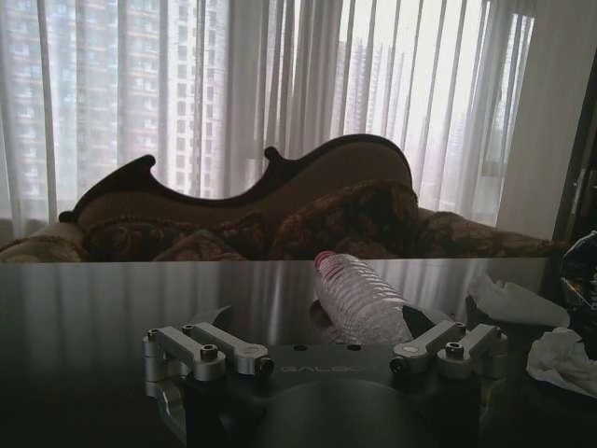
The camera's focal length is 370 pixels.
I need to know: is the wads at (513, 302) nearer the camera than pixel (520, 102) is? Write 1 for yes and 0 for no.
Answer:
1
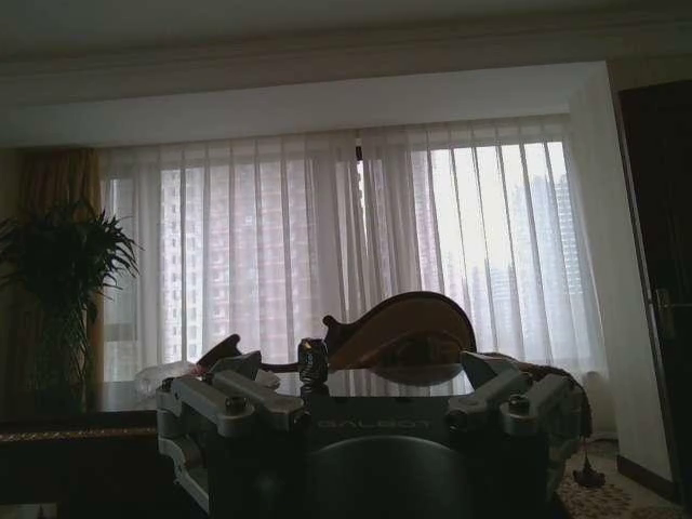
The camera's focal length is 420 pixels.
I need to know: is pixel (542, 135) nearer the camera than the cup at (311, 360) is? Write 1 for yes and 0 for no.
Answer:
0
